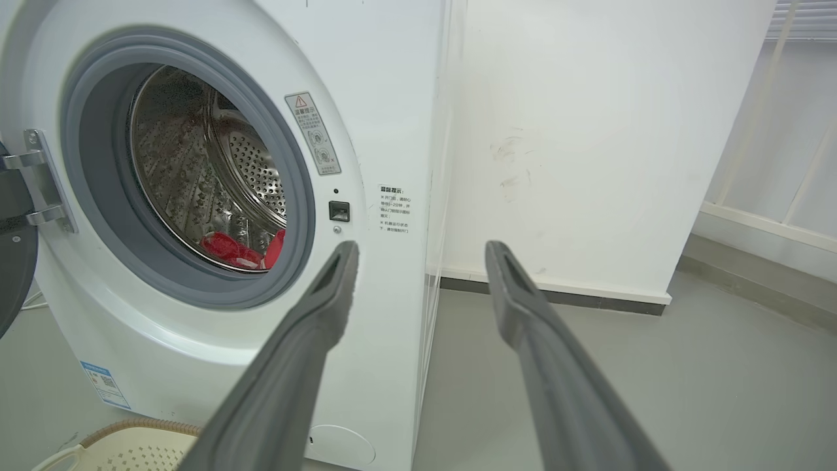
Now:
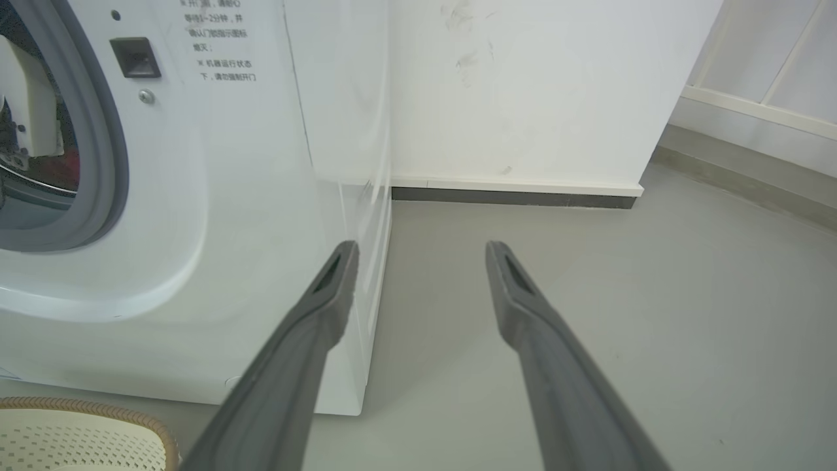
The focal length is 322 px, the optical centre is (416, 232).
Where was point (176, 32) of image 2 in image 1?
[374, 208]
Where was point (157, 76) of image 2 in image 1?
[347, 221]
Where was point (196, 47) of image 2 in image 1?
[382, 215]
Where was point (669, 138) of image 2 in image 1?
[699, 250]
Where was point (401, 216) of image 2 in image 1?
[446, 304]
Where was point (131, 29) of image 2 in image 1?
[342, 198]
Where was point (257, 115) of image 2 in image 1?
[402, 248]
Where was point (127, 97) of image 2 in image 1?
[326, 228]
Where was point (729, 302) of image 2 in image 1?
[758, 414]
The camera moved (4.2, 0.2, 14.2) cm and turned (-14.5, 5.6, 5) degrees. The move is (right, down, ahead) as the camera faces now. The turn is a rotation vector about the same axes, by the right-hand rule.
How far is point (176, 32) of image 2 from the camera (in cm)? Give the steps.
Match in image 1: (374, 208)
Lens distortion: too large to triangulate
Depth ≈ 15.4 cm
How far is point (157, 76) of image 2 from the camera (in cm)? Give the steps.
Match in image 1: (347, 221)
Lens distortion: too large to triangulate
Depth ≈ 18.4 cm
